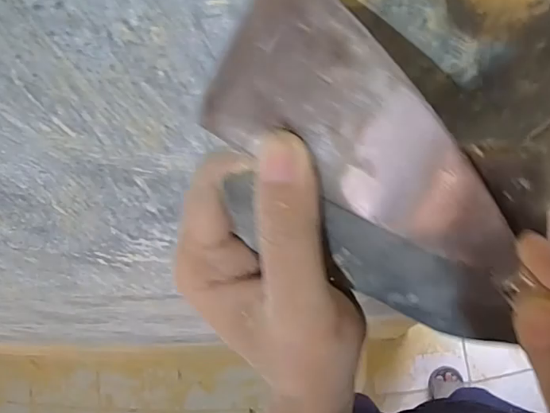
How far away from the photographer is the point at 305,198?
0.16m

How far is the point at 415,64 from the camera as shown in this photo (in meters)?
0.17

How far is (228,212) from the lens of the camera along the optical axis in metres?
0.18

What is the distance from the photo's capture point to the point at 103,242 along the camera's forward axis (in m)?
0.36

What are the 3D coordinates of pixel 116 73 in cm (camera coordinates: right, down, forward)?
(-6.1, -4.8, 17.3)

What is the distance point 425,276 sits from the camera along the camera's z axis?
0.18m

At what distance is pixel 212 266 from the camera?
188mm

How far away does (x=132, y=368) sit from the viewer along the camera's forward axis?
1.50m

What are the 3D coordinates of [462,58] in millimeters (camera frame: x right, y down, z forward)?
(70, -57, 171)

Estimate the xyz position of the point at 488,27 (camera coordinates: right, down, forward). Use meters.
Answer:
(0.074, -0.064, 0.153)

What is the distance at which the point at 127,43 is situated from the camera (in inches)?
6.19

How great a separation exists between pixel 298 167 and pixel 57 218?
219 mm

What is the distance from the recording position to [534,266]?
0.14 m
